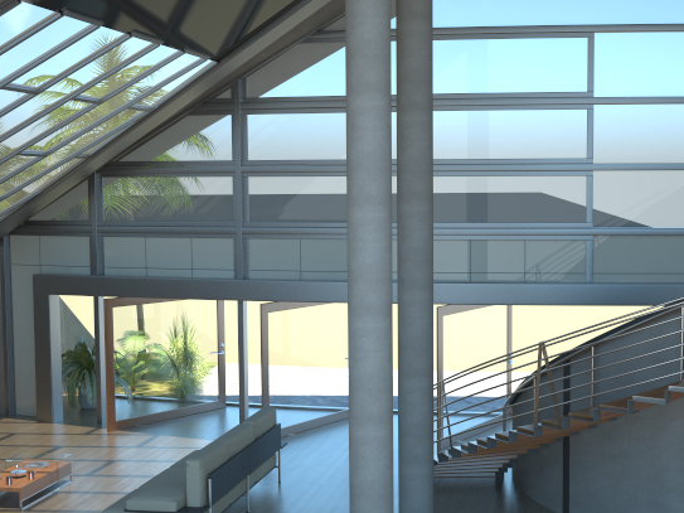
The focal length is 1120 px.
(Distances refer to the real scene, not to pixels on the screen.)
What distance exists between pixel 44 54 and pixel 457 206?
6240 mm

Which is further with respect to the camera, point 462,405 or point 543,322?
point 543,322

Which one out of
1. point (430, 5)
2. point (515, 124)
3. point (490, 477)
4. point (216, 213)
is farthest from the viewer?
point (216, 213)

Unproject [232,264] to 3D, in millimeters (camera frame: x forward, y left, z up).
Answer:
(16392, 1583, -112)

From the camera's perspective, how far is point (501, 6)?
1517cm

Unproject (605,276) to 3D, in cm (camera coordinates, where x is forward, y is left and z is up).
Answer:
(1516, -362, -28)

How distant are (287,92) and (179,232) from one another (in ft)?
8.61

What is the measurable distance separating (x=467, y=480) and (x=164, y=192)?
6.37 meters

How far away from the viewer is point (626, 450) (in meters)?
11.2

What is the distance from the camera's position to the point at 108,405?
16.7 m

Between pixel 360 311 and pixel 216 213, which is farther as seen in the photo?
pixel 216 213

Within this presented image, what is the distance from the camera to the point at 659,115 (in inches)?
587

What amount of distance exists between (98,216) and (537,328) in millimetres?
13869

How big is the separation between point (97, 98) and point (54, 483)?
4.62m

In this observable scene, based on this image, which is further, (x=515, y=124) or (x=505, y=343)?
(x=505, y=343)

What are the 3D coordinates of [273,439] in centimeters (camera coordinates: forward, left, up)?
(1340, 81, -218)

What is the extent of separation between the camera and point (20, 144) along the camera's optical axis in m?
13.9

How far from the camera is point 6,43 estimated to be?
419 inches

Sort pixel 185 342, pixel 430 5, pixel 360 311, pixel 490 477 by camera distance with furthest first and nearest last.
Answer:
pixel 185 342 → pixel 490 477 → pixel 430 5 → pixel 360 311

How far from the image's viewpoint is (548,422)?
10.4m

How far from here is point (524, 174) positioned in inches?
599

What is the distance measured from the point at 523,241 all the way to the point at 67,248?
703cm

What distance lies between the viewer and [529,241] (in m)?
15.3
